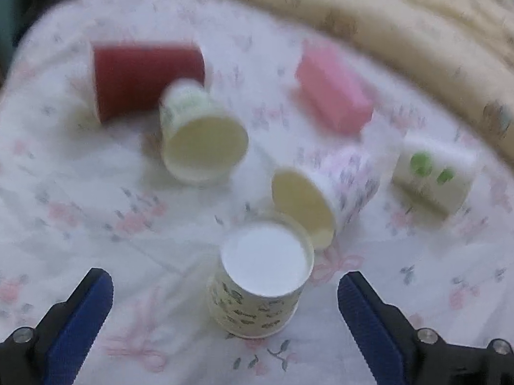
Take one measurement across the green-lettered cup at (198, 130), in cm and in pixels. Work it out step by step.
True size ≈ 6.7 cm
Edge pixels: (165, 167), (222, 105)
Apparent size = sqrt((222 - 165)^2 + (167 - 105)^2) = 84 px
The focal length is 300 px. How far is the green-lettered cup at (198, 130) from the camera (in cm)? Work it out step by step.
Distance = focal length * true size / apparent size = 300 * 6.7 / 84 = 23.9 cm
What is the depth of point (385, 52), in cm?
37.2
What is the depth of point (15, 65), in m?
0.345
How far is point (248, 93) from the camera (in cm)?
34.4
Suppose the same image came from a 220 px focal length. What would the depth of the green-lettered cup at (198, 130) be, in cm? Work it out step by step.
Distance = focal length * true size / apparent size = 220 * 6.7 / 84 = 17.5 cm
